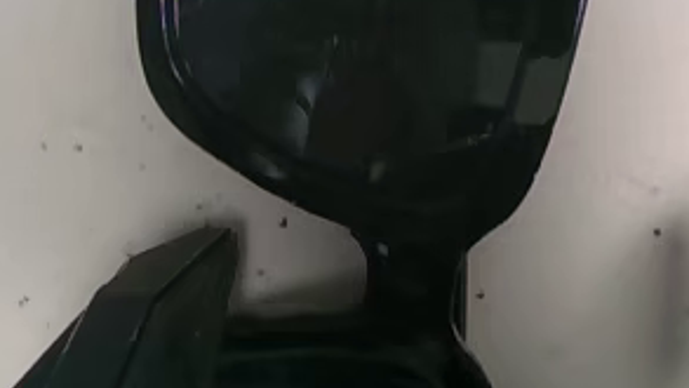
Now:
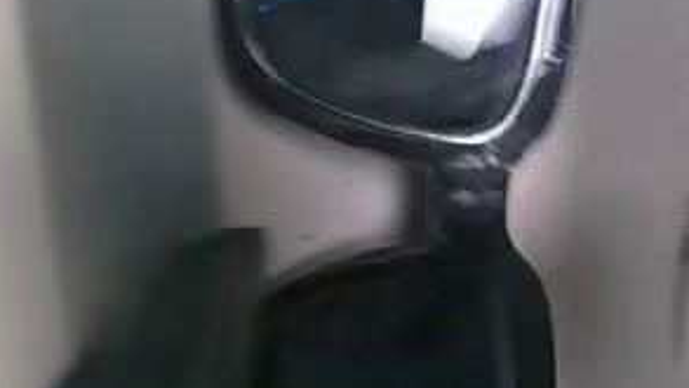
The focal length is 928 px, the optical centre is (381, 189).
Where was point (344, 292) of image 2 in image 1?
moved
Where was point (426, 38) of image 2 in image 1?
moved
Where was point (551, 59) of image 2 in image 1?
moved
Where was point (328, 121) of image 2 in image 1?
moved
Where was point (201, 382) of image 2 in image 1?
on the gripper
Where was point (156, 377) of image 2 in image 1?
on the gripper
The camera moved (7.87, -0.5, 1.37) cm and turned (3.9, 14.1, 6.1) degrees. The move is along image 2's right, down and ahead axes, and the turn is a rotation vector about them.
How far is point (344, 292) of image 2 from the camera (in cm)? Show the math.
Same point in image 1: it moved, so can't triangulate
Depth by eye ≈ 13.5 cm
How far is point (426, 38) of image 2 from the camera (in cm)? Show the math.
Same point in image 1: it moved, so can't triangulate
Depth by eye ≈ 12.9 cm
